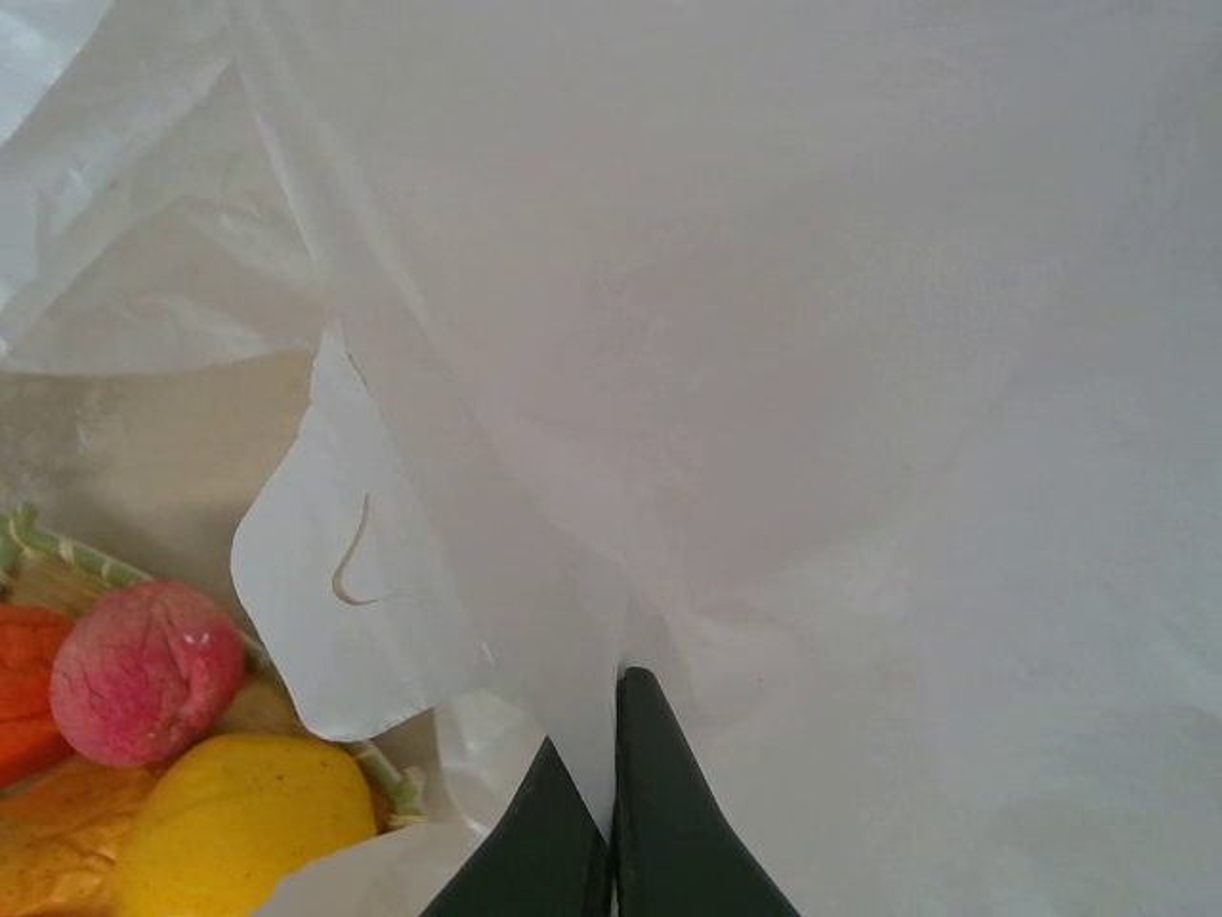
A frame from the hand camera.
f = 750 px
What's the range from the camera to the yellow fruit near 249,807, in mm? 227 mm
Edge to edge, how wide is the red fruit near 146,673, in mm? 57 mm
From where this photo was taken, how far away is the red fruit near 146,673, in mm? 254 mm
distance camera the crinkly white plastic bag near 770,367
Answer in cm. 26.5 cm
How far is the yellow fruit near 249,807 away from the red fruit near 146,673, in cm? 6.4 cm
